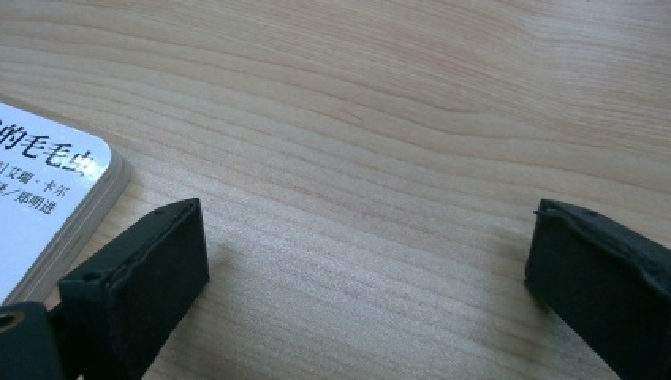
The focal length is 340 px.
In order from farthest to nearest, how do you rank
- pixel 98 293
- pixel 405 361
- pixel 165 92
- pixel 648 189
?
pixel 165 92, pixel 648 189, pixel 405 361, pixel 98 293

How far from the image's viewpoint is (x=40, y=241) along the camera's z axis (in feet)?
0.298

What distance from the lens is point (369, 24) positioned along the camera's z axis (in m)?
0.146

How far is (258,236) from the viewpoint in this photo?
0.104m

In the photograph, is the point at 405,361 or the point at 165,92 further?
the point at 165,92

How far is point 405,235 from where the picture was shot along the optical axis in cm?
10.4

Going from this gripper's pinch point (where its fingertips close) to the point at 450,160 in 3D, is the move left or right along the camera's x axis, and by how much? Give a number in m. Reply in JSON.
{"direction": "right", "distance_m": 0.030}

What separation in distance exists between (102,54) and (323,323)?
5.37 inches

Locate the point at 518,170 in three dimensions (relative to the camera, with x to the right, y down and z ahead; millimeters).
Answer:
(61, -7, 114)

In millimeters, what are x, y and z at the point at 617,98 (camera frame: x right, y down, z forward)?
(105, -34, 126)

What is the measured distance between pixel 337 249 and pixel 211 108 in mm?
71

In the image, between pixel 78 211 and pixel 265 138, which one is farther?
pixel 265 138

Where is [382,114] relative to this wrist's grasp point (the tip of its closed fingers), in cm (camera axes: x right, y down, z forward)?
(0.8, -3.6, 1.2)

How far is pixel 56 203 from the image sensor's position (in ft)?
0.315

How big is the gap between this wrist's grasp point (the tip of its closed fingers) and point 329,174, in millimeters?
17

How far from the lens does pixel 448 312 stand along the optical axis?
94 millimetres

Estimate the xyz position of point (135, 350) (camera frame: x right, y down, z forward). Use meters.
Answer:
(-0.036, 0.029, 0.061)

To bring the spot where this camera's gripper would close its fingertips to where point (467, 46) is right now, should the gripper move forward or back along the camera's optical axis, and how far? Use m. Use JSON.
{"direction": "forward", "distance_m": 0.028}

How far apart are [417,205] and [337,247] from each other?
2.9 centimetres

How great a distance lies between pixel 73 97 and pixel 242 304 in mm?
104

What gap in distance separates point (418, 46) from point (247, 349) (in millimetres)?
126

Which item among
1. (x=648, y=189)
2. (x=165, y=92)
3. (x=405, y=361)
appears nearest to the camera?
(x=405, y=361)

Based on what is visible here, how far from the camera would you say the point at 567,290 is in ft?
0.245

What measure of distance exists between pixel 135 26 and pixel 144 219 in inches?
4.47

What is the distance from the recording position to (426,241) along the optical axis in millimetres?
103

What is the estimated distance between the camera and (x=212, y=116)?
0.124 meters

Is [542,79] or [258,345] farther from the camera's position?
[542,79]
